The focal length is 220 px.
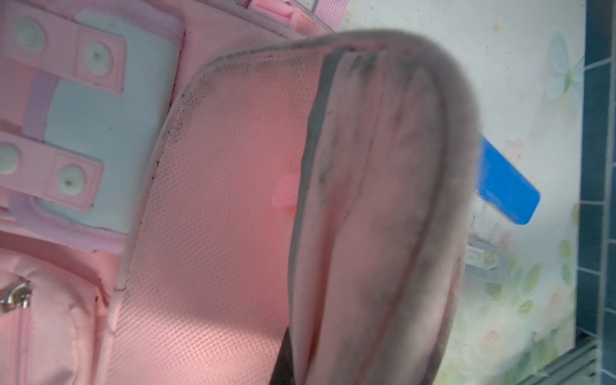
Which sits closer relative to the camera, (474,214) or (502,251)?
(474,214)

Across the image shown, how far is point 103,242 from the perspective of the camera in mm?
123

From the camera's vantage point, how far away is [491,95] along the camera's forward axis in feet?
0.919

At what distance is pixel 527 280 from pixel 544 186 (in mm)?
139

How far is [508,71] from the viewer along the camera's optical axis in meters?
0.283

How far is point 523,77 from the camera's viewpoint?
29.2 centimetres

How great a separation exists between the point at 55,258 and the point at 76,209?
0.129ft

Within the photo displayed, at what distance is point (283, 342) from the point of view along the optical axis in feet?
0.271

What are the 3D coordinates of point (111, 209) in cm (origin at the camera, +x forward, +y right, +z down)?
(12.0, -10.5, -0.1)

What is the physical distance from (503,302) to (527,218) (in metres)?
0.126

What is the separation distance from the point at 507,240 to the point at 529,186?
77 mm

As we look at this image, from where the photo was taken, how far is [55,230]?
11.8 centimetres

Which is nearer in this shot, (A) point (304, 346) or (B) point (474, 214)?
(A) point (304, 346)

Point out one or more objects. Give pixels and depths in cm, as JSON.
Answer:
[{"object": "flat blue case", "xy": [506, 186], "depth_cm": 28.3}]

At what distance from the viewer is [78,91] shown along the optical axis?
0.382ft

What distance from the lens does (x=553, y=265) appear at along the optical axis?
35.7 centimetres

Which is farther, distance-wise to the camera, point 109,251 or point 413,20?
point 413,20

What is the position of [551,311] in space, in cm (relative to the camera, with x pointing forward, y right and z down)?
(37.0, 43.3, 16.0)
